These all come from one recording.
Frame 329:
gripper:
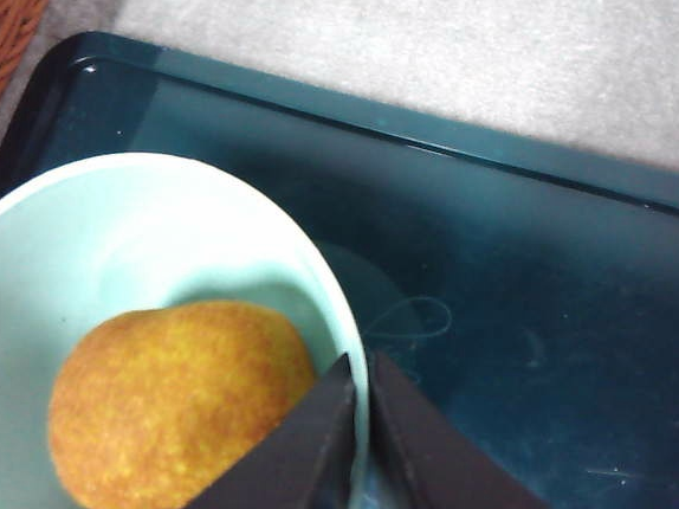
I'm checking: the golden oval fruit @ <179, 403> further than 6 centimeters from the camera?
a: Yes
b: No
a
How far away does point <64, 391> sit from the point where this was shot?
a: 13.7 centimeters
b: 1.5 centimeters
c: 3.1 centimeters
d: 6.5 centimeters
a
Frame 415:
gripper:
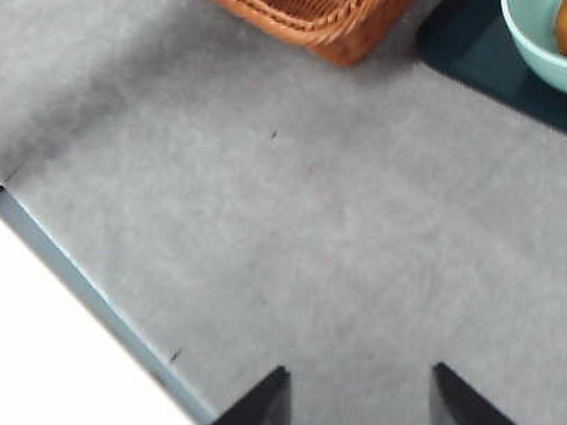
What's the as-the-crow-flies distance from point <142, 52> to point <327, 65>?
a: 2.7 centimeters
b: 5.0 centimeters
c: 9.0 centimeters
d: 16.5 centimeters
d
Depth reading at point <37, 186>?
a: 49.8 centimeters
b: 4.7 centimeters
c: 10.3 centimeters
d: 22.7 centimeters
a
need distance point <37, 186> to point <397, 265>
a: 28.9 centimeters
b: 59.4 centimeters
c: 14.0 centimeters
a
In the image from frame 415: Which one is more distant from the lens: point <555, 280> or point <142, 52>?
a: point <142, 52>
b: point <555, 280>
a
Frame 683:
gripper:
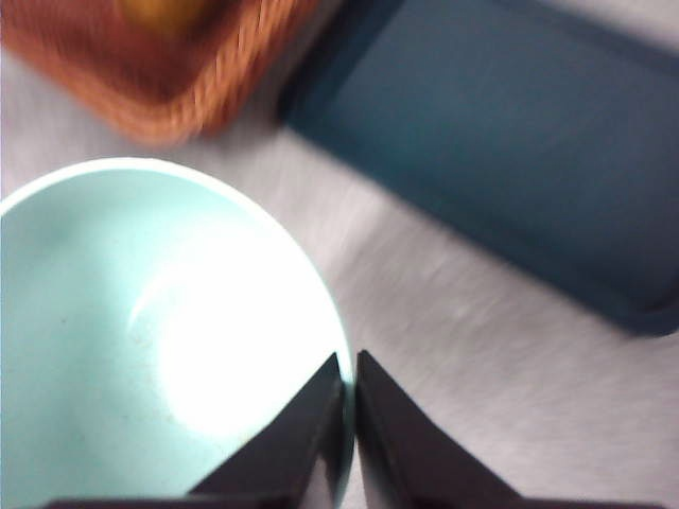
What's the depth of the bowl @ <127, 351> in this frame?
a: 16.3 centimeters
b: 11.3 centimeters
a
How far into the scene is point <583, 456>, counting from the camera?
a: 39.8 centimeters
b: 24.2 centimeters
b
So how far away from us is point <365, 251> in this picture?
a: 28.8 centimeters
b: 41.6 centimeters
a
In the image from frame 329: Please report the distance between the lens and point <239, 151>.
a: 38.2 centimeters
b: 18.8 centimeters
b
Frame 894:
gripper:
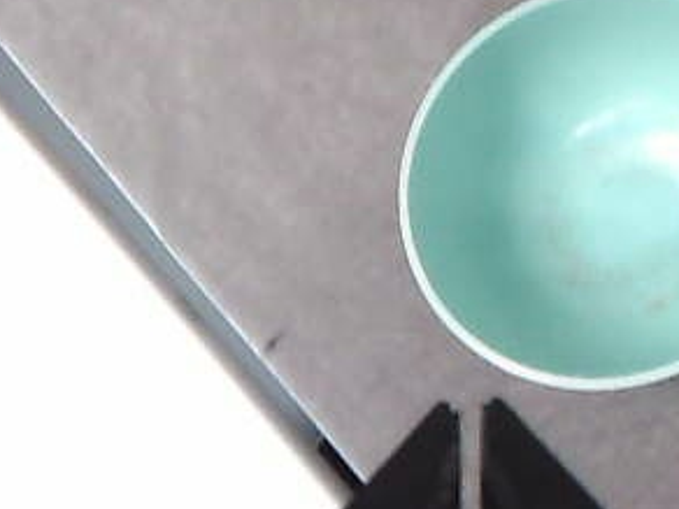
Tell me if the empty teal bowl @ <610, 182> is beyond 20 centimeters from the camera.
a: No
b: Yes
b
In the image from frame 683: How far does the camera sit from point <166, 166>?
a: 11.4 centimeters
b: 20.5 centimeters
a
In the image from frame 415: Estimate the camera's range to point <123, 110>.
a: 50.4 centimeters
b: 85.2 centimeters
a
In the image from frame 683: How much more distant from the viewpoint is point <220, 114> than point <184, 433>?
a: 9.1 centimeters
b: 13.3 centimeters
b
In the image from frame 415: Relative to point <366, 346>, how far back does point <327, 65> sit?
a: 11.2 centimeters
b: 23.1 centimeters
a
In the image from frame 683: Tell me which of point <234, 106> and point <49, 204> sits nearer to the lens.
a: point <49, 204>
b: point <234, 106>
a
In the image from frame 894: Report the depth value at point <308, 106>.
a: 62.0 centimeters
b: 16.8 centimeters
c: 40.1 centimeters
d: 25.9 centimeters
c
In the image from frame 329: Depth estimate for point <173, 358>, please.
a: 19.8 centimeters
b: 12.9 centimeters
b
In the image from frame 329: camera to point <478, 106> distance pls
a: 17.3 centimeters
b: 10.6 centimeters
a
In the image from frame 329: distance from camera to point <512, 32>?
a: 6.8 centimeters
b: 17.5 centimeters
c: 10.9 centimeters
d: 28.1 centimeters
b
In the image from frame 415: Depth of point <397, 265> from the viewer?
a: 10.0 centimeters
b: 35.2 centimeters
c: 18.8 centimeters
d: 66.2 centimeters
b
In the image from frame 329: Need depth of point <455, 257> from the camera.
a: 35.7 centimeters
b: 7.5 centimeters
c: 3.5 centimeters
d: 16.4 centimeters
d
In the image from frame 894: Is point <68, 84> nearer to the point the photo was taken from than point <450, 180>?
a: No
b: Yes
a
